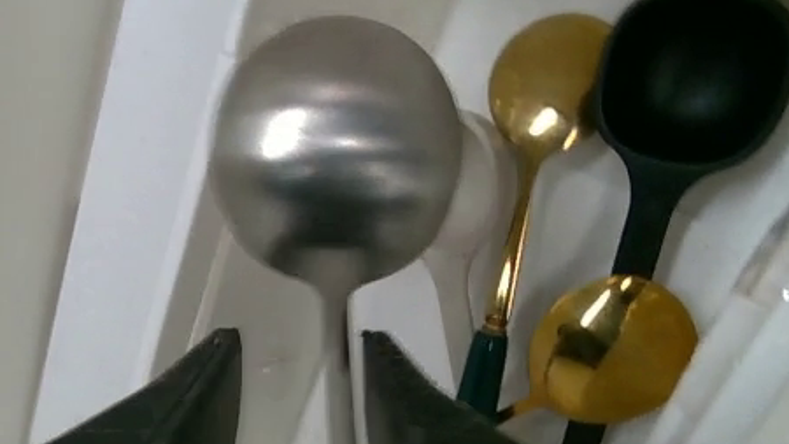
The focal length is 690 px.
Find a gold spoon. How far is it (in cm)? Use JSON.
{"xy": [612, 346], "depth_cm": 19.2}
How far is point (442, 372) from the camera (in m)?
0.250
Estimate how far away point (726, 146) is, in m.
0.170
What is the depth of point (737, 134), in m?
0.168
